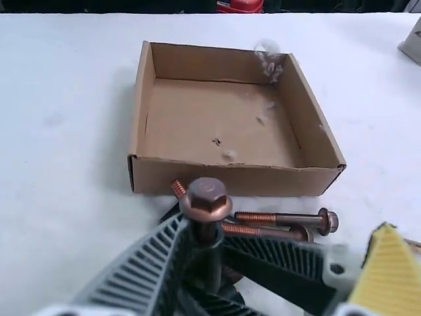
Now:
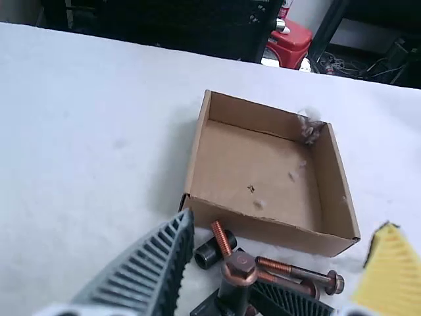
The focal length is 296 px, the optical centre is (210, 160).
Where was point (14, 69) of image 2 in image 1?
out of view
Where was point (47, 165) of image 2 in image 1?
out of view
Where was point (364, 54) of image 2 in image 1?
out of view
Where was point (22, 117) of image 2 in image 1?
out of view
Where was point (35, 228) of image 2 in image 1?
out of view
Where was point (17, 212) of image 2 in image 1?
out of view
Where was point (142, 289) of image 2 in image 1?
on the gripper
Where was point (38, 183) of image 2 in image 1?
out of view
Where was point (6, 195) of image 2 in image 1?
out of view
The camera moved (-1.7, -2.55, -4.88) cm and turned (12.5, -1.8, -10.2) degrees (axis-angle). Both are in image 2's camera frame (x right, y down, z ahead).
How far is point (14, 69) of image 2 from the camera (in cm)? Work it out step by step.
In image 1: out of view, so can't triangulate
Estimated depth ~ 37.1 cm
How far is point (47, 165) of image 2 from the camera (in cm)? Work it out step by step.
In image 1: out of view, so can't triangulate
Estimated depth ~ 28.5 cm
